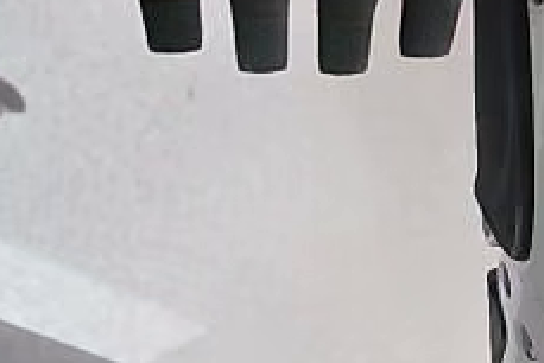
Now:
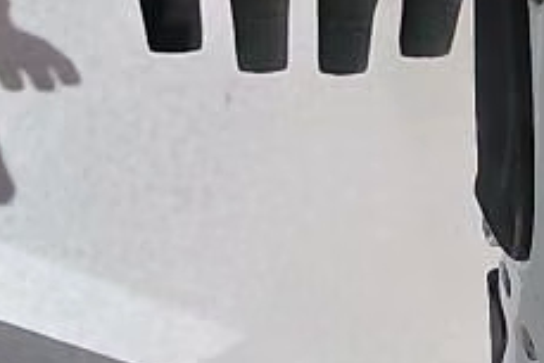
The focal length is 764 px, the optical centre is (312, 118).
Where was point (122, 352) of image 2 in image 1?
[83, 342]
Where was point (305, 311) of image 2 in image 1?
[264, 307]
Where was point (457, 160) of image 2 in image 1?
[410, 163]
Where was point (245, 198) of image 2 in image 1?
[208, 192]
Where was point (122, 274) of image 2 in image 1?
[85, 263]
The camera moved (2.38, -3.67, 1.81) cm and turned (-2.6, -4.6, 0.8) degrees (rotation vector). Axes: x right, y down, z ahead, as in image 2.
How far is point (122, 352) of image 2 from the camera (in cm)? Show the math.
In image 1: (83, 342)
Lens distortion: small
Corrected for the turn = (83, 342) rotated by (2.6, 4.6, -0.8) degrees = (154, 303)
Disparity in y = 303 - 352 = -49 px
Pixels from centre = 303 - 118 = 185 px
Depth = (focal length * move down - pixels from centre * move ahead) / disparity = (764 * (-3.67) - 185 * 1.81) / (-49) = (-2803.88 - 334.85) / (-49) = -3138.73 / (-49) = 64.1 cm
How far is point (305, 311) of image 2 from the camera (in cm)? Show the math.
In image 1: (264, 307)
Lens distortion: small
Corrected for the turn = (264, 307) rotated by (2.6, 4.6, -0.8) degrees = (328, 271)
Disparity in y = 271 - 311 = -40 px
Pixels from centre = 271 - 118 = 153 px
Depth = (focal length * move down - pixels from centre * move ahead) / disparity = (764 * (-3.67) - 153 * 1.81) / (-40) = (-2803.88 - 276.93) / (-40) = -3080.81 / (-40) = 77.0 cm
